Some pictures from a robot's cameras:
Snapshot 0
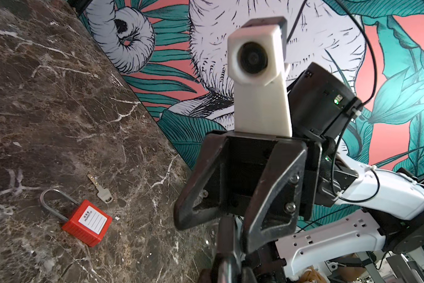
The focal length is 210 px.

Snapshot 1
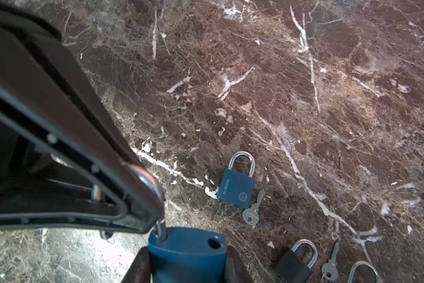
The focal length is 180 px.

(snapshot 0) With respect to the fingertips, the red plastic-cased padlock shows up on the left side of the frame.
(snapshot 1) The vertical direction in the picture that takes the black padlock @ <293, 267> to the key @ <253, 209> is up.
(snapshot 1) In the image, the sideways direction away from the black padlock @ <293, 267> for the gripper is left.
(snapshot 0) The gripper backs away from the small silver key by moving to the right.
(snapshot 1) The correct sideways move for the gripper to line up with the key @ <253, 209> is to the right.
